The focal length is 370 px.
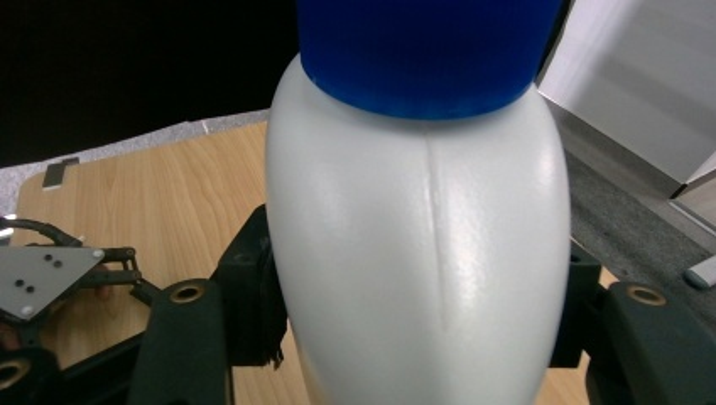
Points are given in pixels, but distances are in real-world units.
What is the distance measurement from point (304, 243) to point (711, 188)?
1899mm

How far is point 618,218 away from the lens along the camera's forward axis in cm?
128.5

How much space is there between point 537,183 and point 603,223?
1.460m

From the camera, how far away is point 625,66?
4.434 feet

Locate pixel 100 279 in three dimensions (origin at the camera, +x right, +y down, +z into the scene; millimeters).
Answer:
(-222, 67, 314)

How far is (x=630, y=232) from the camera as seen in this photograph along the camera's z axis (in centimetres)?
124.4

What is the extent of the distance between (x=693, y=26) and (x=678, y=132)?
0.340 m

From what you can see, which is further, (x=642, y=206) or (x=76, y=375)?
(x=642, y=206)

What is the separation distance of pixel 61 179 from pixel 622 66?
5.601 feet

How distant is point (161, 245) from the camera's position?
413 mm

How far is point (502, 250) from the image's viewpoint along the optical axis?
6.0 centimetres

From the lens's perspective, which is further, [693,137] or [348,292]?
[693,137]

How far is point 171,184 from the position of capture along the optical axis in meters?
0.478

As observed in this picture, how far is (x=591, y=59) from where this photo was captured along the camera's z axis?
4.760 ft

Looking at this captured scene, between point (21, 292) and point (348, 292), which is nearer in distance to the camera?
point (348, 292)

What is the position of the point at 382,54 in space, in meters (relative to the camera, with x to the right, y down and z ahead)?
(0.004, -0.022, 0.056)

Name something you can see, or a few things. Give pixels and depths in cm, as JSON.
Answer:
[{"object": "bottle", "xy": [423, 253], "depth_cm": 5.7}]

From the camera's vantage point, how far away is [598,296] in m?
0.073
